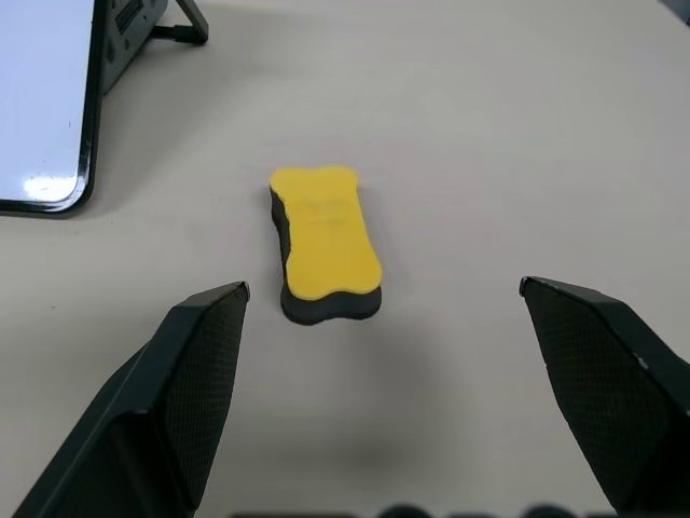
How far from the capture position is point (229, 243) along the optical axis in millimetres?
176

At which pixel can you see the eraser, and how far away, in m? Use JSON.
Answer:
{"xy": [323, 243], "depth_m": 0.155}

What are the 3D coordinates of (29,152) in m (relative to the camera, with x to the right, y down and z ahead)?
(-0.124, -0.042, 0.168)

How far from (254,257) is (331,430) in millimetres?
75

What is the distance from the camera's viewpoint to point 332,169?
0.180 metres

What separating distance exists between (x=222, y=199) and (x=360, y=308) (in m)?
0.083

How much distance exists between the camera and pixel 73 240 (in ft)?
0.549

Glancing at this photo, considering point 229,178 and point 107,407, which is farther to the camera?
point 229,178

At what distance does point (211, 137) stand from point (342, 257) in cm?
10.6

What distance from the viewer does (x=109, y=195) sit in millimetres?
182

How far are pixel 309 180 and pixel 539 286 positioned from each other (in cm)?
10.5

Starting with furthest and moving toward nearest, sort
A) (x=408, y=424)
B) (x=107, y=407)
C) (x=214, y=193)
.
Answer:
(x=214, y=193) → (x=408, y=424) → (x=107, y=407)

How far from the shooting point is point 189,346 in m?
0.068

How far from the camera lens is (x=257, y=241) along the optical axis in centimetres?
17.8

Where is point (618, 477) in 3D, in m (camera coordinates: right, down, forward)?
(0.045, 0.036, 0.069)

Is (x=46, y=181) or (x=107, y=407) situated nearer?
(x=107, y=407)

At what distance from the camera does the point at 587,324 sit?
7.7cm

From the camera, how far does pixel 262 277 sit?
0.167 metres
